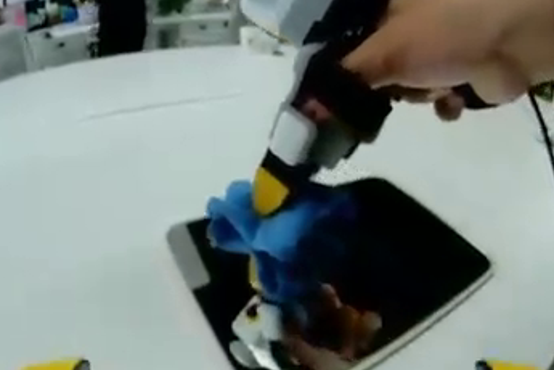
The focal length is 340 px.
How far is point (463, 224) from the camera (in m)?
0.307
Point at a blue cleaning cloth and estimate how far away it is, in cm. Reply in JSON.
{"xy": [296, 245], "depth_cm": 21.3}
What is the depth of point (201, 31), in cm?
257.8
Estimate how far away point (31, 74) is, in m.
0.819
